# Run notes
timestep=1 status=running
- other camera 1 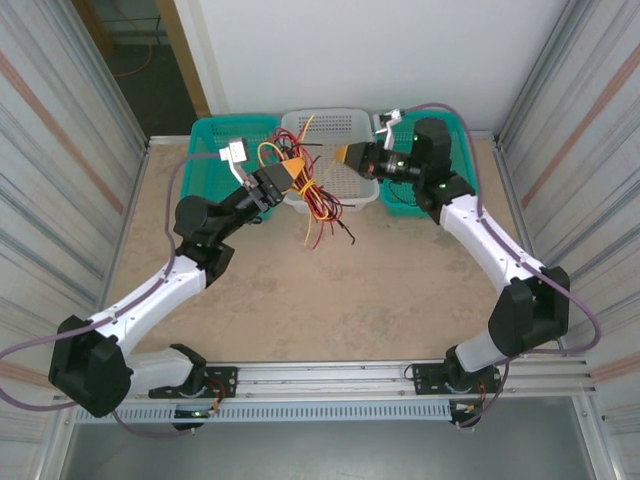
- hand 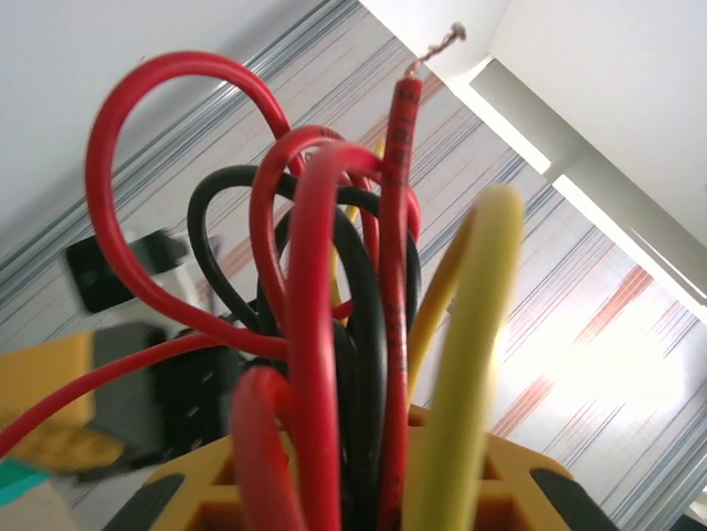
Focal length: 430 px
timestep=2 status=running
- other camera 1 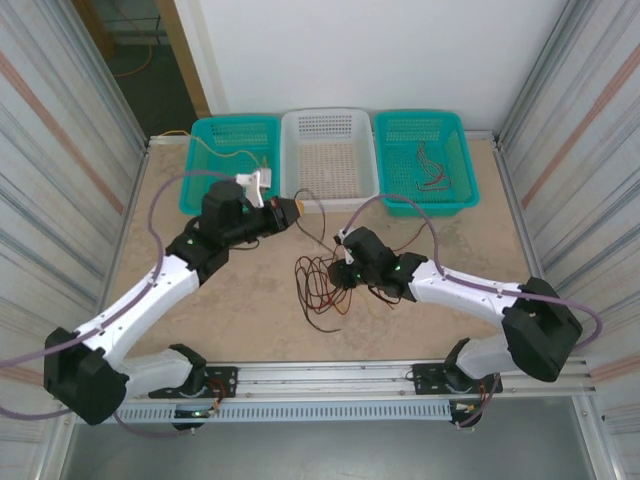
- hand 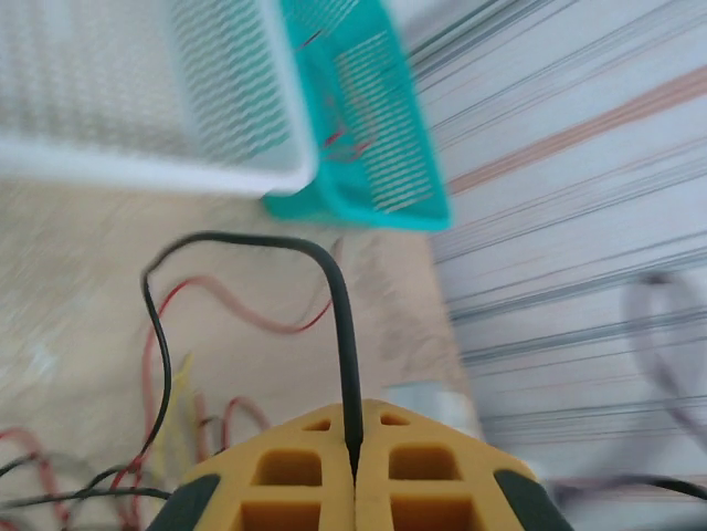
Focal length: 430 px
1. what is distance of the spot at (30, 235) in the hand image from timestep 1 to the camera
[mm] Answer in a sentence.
It's 736mm away.
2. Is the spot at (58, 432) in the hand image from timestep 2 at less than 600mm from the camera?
Yes.
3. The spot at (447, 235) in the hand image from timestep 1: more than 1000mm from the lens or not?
No.
